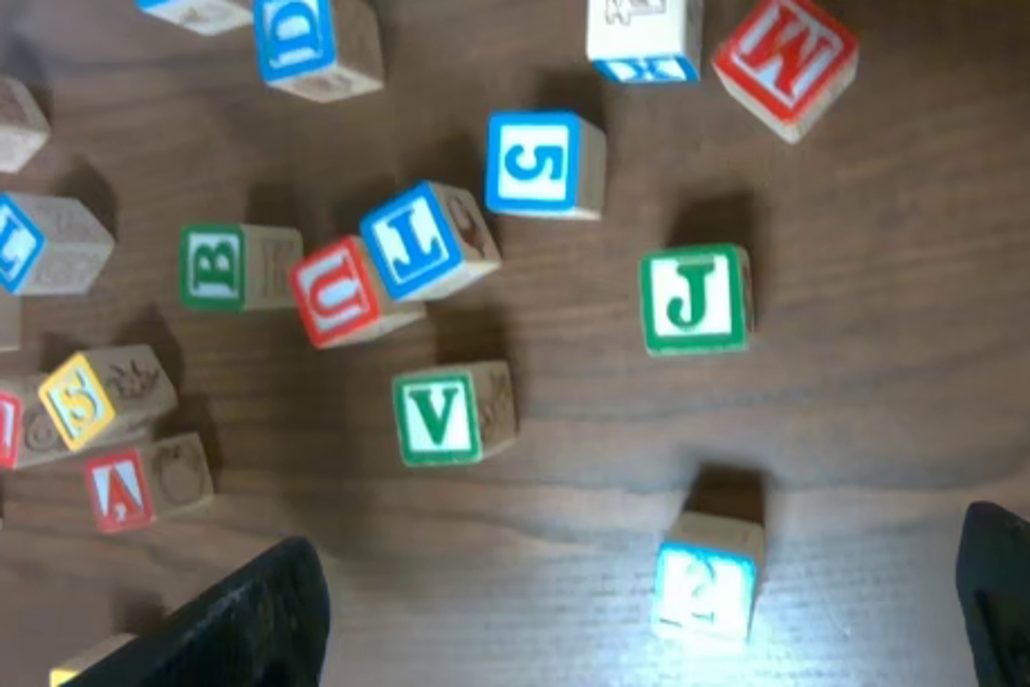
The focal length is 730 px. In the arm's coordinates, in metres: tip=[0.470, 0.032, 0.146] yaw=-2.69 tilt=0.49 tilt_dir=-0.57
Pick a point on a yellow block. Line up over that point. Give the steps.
Yellow block: at (72, 391)
Where the gripper would land: (745, 420)
Error right in the picture ~ -0.258 m
Error up in the picture ~ 0.003 m
Picture right, in the arm's axes = (cos(yaw), sin(yaw)) = (cos(-2.69), sin(-2.69)) = (-0.900, -0.436)
Picture up, in the arm's axes = (-sin(yaw), cos(yaw)) = (0.436, -0.900)
Move = error right * picture right + error up * picture up = -0.258 * (-0.900, -0.436) + 0.003 * (0.436, -0.900) = (0.234, 0.110) m
Target = tip + move = (0.470, 0.032) + (0.234, 0.110) = (0.704, 0.142) m
Length of the move = sqrt(0.234**2 + 0.110**2) = 0.259 m
Lined up already (within 0.02 m)? 0.259 >= 0.02, so no
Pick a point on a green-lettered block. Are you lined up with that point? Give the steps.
Green-lettered block: at (696, 292)
Where the gripper would land: (745, 420)
Error right in the picture ~ -0.011 m
Error up in the picture ~ 0.042 m
Picture right, in the arm's axes = (cos(yaw), sin(yaw)) = (cos(-2.69), sin(-2.69)) = (-0.900, -0.436)
Picture up, in the arm's axes = (-sin(yaw), cos(yaw)) = (0.436, -0.900)
Move = error right * picture right + error up * picture up = -0.011 * (-0.900, -0.436) + 0.042 * (0.436, -0.900) = (0.028, -0.033) m
Target = tip + move = (0.470, 0.032) + (0.028, -0.033) = (0.498, -0.001) m
Length of the move = sqrt(0.028**2 + (-0.033)**2) = 0.043 m
Lined up (within 0.02 m)? 0.043 >= 0.02, so no
